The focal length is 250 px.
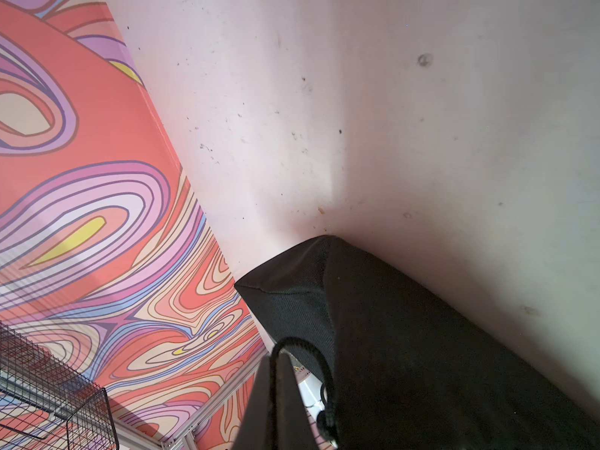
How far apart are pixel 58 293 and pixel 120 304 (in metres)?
0.12

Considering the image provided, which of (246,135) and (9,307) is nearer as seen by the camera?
(246,135)

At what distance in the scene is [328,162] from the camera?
0.611 ft

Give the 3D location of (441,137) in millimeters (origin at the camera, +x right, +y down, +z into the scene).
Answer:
(66, -38, 124)

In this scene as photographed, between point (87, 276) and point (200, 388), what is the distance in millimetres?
573

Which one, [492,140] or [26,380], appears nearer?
[492,140]

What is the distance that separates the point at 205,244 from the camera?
0.65 m

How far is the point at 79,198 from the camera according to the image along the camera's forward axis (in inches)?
16.72

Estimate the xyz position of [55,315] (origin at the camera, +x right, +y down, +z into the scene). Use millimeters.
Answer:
(-496, 171, 466)

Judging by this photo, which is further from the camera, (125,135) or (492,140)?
(125,135)

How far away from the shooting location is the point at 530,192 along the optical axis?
113mm

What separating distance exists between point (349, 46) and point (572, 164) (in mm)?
103

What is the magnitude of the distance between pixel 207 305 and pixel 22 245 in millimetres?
437

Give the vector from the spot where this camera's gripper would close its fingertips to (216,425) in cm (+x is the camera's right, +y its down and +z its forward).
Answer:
(-29.0, 60.9, 76.7)

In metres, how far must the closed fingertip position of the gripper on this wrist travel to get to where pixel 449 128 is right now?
0.12

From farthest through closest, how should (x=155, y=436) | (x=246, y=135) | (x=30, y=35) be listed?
(x=155, y=436)
(x=30, y=35)
(x=246, y=135)

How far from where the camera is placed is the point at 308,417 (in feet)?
0.21

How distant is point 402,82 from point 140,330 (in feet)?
2.42

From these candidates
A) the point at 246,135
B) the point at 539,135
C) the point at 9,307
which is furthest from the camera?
the point at 9,307

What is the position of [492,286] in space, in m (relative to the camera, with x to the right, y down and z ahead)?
(0.104, 0.031, 0.148)

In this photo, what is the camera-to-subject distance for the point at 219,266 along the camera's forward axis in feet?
2.31

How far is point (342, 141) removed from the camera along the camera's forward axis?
16.7cm

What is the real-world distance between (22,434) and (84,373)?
0.497ft

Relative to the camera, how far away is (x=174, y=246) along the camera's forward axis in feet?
1.93

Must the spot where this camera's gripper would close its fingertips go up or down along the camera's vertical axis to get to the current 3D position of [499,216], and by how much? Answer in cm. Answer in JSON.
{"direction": "up", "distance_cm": 5.4}

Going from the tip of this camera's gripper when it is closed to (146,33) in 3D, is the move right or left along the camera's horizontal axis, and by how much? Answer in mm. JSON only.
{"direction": "left", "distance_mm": 181}

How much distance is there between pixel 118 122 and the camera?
0.42 m
